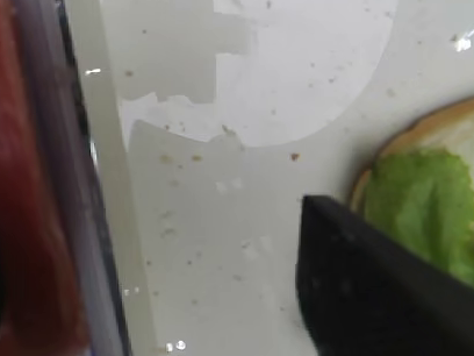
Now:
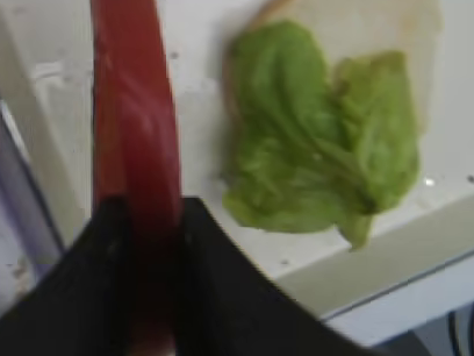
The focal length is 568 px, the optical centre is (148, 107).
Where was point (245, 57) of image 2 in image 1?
[389, 185]
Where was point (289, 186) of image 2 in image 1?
hidden
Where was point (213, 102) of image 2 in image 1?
hidden
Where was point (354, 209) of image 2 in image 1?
out of view
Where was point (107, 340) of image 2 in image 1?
on the gripper
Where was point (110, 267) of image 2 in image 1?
on the gripper
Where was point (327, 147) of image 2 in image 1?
out of view
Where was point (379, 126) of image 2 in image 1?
out of view
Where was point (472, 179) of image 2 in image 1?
out of view
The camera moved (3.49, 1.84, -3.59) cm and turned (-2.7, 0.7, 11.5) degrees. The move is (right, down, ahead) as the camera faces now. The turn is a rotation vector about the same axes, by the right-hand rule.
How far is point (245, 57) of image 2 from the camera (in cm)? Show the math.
Same point in image 1: (389, 185)
Lens distortion: small
Without the rotation = (389, 185) rotated by (2.7, -0.7, -11.5) degrees = (388, 109)
Parallax in x = 388 − 245 = 143 px
Pixels from centre = 388 − 148 = 240 px
Depth = (focal length × move right − pixels from centre × move ahead) / parallax = (568 × 3.49 − 240 × (-3.59)) / 143 = (1982.32 − (-861.6)) / 143 = 2843.92 / 143 = 19.9 cm
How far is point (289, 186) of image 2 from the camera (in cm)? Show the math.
Same point in image 1: hidden, so can't triangulate
Depth ≈ 20.4 cm
